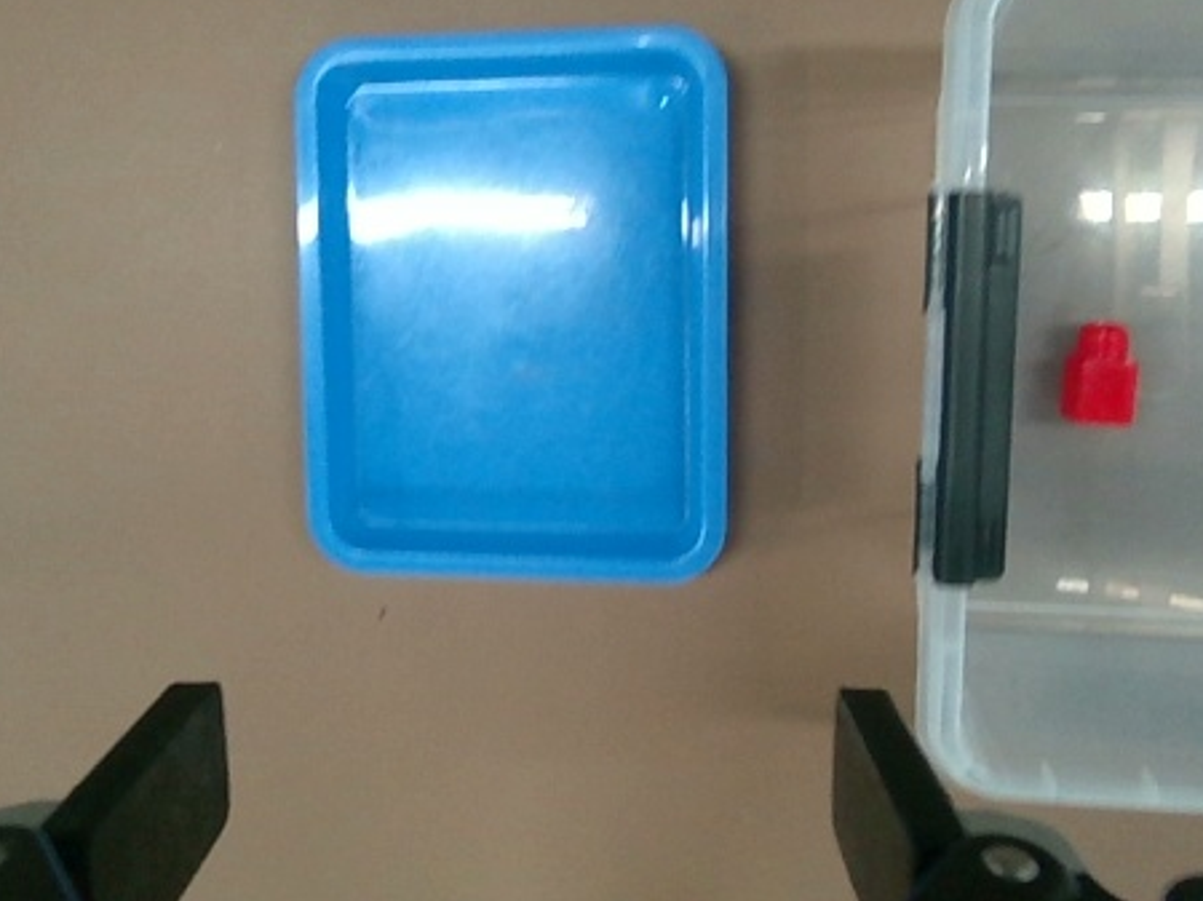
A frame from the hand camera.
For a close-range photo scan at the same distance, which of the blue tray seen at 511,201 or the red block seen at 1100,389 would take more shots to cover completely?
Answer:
The blue tray
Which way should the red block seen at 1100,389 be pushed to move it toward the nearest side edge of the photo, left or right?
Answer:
Right
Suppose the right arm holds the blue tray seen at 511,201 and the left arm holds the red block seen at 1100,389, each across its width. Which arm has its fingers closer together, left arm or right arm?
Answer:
Left arm
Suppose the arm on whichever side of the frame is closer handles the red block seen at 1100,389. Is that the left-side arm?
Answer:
No
